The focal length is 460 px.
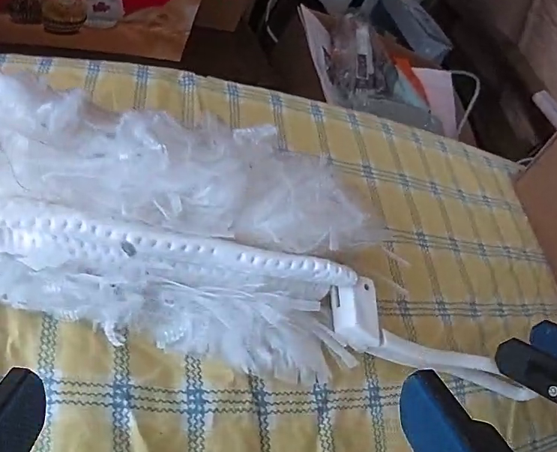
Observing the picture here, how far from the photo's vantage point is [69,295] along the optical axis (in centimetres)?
14.1

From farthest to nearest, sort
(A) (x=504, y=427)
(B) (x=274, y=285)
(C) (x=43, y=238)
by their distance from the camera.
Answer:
(A) (x=504, y=427)
(B) (x=274, y=285)
(C) (x=43, y=238)

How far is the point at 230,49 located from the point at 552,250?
0.500 meters

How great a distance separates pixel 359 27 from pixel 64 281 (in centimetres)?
65.2

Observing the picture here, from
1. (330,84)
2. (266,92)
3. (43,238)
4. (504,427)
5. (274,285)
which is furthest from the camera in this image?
(330,84)

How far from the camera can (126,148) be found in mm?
133

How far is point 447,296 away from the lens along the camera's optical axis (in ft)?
0.849

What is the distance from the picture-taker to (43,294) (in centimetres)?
14.4

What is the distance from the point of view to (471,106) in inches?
30.74

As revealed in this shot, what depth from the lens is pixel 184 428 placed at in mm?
159

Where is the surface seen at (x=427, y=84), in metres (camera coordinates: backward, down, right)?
(-0.762, -0.248, 0.267)

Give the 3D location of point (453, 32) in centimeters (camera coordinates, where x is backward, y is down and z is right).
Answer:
(-88.3, -41.2, 38.4)

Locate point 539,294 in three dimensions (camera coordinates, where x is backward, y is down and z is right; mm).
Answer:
(-305, 49, 197)

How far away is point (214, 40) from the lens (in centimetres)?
63.0

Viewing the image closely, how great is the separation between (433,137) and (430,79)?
19.07 inches

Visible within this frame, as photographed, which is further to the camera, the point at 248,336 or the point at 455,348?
the point at 455,348

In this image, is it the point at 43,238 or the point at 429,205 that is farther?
the point at 429,205

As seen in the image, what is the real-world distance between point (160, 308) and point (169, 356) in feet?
0.092

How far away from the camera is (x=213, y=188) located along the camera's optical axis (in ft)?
0.477

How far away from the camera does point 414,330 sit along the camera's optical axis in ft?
0.765

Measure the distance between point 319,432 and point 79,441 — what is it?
9.7 centimetres

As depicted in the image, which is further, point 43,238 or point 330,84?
point 330,84

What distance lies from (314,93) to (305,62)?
61mm
